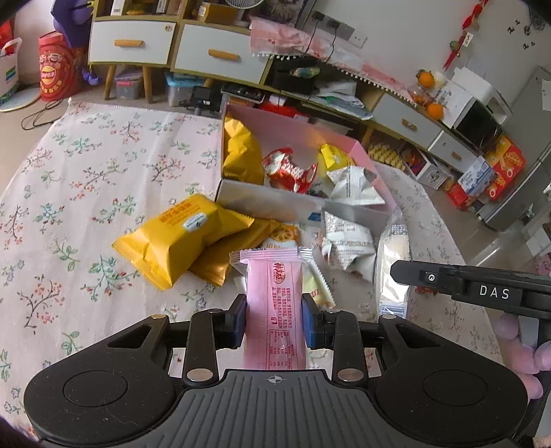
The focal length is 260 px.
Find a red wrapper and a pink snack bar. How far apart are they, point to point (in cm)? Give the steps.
Red wrapper: at (287, 171), depth ~ 27.7 cm
Pink snack bar: at (276, 303), depth ~ 13.3 cm
Gap across the image ~ 10.9 cm
Depth gap = 27.7 - 13.3 = 14.4 cm
Distance = sqrt(gap across the image**2 + depth gap**2) = sqrt(10.9**2 + 14.4**2) = 18.1 cm
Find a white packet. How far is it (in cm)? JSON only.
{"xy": [354, 186], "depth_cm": 32.3}
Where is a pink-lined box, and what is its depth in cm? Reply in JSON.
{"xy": [347, 144], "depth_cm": 43.5}
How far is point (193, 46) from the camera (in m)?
0.72
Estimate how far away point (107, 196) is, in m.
0.23
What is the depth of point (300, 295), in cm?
13.6
